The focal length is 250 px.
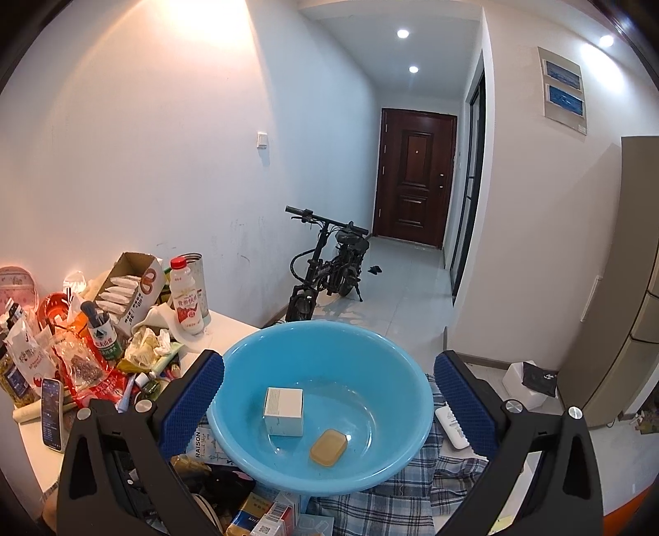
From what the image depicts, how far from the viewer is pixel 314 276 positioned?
150.1 cm

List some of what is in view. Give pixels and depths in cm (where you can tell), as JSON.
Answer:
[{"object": "dark brown door", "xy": [416, 177], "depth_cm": 346.3}, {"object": "phone", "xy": [52, 414]}, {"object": "blue basin", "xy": [325, 408], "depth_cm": 39.7}, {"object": "small white box", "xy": [283, 411], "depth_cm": 32.4}, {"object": "tan soap bar", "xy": [328, 447], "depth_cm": 31.3}, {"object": "black bike", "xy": [325, 268]}]

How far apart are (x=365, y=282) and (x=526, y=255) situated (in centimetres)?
165.9

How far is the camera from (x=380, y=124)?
10.848ft

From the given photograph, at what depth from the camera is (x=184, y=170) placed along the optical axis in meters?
0.862

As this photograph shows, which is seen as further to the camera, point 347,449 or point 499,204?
point 499,204

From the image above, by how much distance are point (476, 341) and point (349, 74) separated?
8.762 feet

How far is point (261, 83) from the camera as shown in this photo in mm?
1063

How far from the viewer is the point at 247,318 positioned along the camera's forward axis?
1.526 m

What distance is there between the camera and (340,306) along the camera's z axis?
6.934 ft

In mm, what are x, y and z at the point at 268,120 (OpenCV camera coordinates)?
(-352, -908, 1229)

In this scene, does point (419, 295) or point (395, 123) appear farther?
point (395, 123)

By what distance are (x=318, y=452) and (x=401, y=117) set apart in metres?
4.090

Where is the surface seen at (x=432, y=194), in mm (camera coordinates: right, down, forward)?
(1557, -1264, 3460)

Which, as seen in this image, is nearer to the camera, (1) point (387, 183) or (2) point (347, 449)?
(2) point (347, 449)

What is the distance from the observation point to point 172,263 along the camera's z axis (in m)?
0.489

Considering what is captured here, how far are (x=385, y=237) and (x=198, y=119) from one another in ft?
11.556

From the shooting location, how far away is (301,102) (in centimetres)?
145.1
